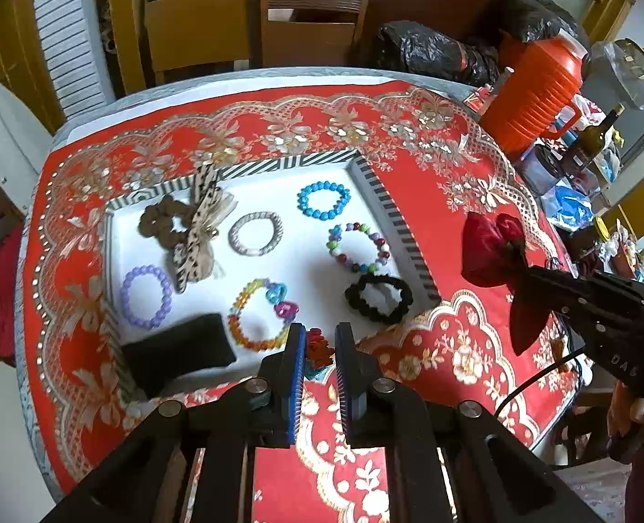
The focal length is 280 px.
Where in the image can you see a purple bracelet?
[146, 289]

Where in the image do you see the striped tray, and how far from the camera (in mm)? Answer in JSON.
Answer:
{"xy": [376, 185], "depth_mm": 346}

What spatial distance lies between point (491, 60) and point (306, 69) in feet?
2.894

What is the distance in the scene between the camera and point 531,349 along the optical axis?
0.320 metres

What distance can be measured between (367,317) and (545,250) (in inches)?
16.15

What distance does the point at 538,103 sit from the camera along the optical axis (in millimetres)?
342

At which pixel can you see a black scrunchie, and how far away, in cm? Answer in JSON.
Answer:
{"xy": [379, 299], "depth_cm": 30.7}

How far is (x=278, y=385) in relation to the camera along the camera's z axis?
0.261 feet

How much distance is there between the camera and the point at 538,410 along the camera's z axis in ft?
0.911

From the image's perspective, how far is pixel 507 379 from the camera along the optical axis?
11.55 inches

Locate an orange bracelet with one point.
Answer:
(259,313)

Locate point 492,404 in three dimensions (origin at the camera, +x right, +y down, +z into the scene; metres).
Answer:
(0.215, 0.181, 0.275)

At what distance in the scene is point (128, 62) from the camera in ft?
2.014

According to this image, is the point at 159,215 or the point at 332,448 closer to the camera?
the point at 332,448

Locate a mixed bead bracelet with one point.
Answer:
(358, 248)

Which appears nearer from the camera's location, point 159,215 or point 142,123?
point 159,215

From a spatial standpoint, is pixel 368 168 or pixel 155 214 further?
pixel 368 168

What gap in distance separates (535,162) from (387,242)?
0.387m

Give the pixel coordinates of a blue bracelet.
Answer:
(324, 200)

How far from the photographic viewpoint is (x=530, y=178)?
44.2 centimetres

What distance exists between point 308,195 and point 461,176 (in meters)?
0.291

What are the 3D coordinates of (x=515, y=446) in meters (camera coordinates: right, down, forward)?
(0.047, 0.046, 0.045)

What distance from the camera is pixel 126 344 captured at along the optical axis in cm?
21.1
